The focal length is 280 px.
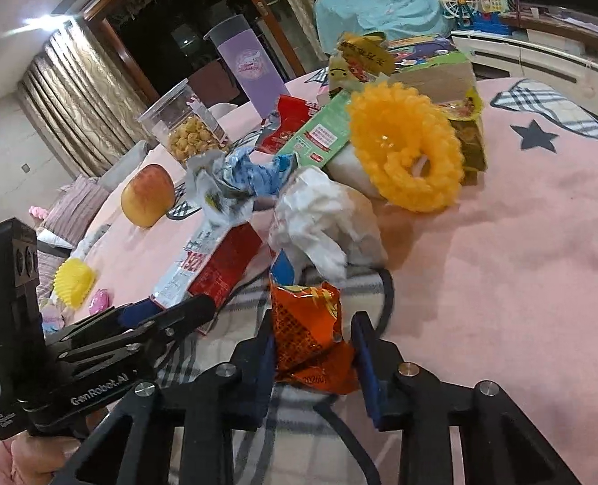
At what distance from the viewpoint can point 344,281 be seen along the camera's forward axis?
0.494 ft

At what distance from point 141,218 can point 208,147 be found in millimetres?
149

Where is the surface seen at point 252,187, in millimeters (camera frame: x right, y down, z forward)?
(-26, -31, 152)

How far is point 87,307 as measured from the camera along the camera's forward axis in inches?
12.84

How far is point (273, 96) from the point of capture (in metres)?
0.39

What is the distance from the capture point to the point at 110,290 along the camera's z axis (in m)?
0.31

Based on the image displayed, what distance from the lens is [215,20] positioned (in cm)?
238.8

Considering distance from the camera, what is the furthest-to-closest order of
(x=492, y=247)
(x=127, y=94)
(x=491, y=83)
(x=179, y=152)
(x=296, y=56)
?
(x=296, y=56), (x=127, y=94), (x=179, y=152), (x=491, y=83), (x=492, y=247)

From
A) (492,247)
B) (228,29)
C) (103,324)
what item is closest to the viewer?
(492,247)

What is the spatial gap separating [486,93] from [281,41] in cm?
253.4

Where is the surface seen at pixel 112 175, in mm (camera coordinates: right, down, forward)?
(-1748, -624, 2094)

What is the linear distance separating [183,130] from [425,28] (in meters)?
1.64

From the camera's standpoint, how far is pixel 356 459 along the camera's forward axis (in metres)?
0.09

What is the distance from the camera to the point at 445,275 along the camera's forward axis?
12.5 cm

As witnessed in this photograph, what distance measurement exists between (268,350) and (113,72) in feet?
9.01

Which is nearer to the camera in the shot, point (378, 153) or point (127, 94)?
point (378, 153)

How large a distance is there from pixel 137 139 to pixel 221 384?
270.3 cm

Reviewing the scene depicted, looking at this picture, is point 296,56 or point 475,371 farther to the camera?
point 296,56

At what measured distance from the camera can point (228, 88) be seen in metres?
3.18

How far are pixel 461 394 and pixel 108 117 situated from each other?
2811mm

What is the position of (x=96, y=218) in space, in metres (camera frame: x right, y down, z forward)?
(-1.534, -0.188, 1.666)

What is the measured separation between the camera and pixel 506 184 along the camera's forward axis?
137mm

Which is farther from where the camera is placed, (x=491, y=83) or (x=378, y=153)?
(x=491, y=83)
